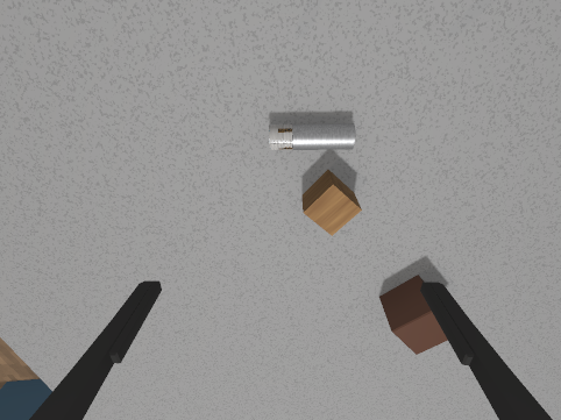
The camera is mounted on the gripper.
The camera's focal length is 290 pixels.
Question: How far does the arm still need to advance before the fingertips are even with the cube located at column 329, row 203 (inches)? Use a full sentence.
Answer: The forward offset of the cube located at column 329, row 203 from the gripper's fingertips along the gripper's axis is 5.8 inches.

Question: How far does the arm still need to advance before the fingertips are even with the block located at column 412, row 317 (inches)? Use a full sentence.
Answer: The forward offset of the block located at column 412, row 317 from the gripper's fingertips along the gripper's axis is 5.5 inches.

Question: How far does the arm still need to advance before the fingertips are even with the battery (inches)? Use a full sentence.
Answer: The forward offset of the battery from the gripper's fingertips along the gripper's axis is 6.4 inches.

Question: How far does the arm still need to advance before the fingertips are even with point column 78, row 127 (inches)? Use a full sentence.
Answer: The forward offset of point column 78, row 127 from the gripper's fingertips along the gripper's axis is 7.2 inches.

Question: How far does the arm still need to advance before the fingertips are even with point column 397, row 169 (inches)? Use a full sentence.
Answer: The forward offset of point column 397, row 169 from the gripper's fingertips along the gripper's axis is 7.2 inches.

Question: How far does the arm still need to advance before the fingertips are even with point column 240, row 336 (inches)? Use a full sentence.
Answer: The forward offset of point column 240, row 336 from the gripper's fingertips along the gripper's axis is 7.5 inches.

